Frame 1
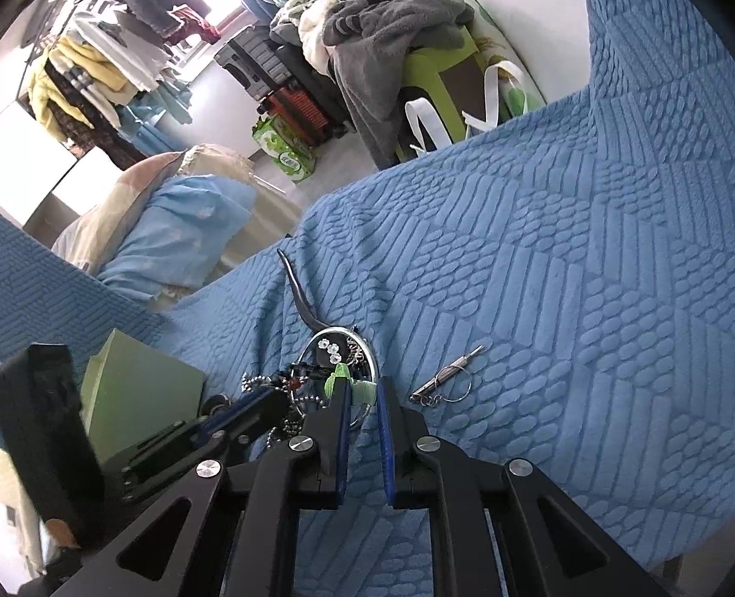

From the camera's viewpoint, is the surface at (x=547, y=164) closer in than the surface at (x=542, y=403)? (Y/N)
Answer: N
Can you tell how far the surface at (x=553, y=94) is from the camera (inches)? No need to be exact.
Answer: approx. 17 inches
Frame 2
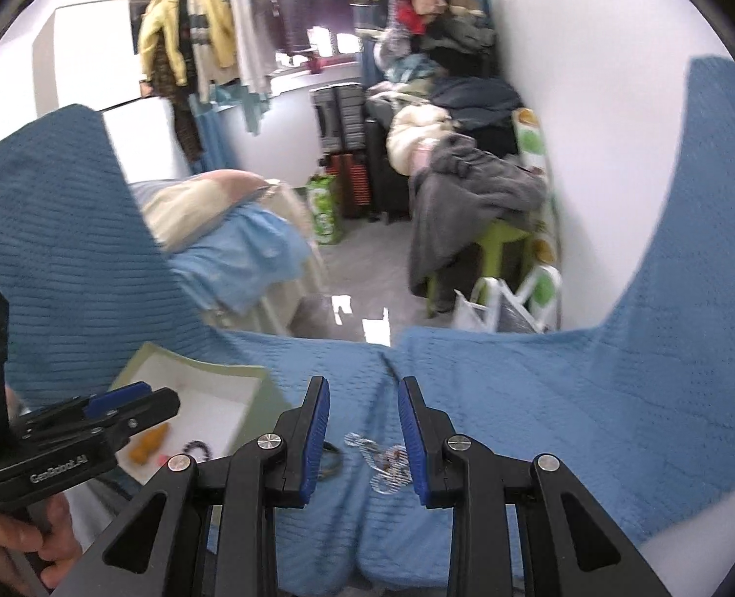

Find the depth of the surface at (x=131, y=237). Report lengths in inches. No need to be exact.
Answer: approx. 14 inches
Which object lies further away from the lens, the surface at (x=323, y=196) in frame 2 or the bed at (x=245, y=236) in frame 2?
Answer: the surface at (x=323, y=196) in frame 2
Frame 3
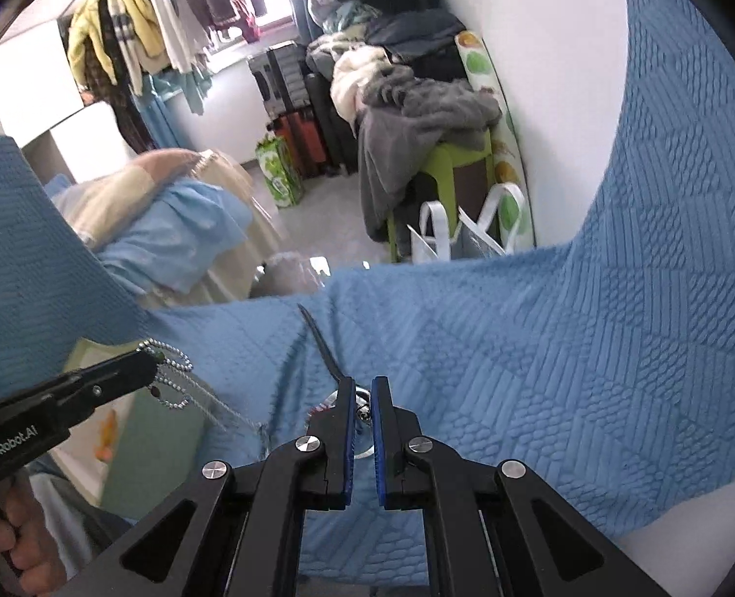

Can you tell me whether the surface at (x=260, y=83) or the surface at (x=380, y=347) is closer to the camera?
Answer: the surface at (x=380, y=347)
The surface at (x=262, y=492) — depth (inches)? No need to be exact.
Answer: approx. 2 inches
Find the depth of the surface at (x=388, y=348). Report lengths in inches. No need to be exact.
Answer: approx. 12 inches
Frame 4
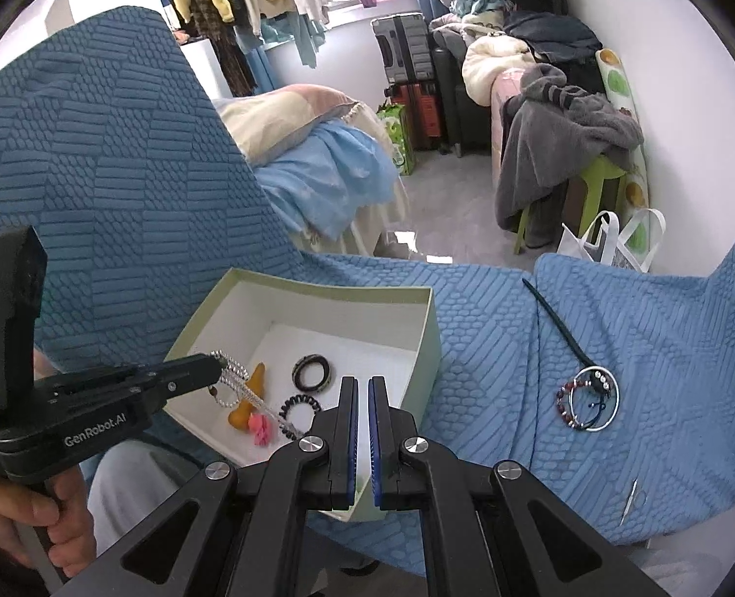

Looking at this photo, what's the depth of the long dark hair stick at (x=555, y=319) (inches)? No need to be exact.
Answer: approx. 11 inches
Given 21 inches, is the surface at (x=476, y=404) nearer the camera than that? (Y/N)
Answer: Y
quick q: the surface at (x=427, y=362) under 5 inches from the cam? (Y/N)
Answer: N
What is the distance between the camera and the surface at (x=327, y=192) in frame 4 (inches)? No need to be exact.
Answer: approx. 22 inches
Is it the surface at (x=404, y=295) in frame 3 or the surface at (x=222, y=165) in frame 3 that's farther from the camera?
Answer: the surface at (x=222, y=165) in frame 3
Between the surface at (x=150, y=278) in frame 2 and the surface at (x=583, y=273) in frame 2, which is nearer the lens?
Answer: the surface at (x=150, y=278) in frame 2
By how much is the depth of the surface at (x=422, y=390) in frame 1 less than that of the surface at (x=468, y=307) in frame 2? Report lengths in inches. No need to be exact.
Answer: 20 inches
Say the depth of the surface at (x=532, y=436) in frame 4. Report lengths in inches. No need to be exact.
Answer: approx. 9 inches
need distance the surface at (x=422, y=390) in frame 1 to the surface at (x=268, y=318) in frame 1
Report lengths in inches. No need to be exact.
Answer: approx. 6 inches
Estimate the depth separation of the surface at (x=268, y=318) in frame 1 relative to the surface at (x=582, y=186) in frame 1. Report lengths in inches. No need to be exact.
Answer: approx. 3 inches
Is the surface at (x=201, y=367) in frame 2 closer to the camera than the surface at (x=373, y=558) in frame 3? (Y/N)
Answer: N
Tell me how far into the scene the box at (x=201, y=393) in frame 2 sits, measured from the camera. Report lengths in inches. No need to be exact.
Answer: approx. 16 inches
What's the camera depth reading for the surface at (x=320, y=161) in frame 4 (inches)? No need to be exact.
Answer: approx. 20 inches
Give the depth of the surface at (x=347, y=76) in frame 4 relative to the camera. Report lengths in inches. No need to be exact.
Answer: approx. 68 inches
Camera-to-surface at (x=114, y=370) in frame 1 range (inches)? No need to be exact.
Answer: approx. 7 inches
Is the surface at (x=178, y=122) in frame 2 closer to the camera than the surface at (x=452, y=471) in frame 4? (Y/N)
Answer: N
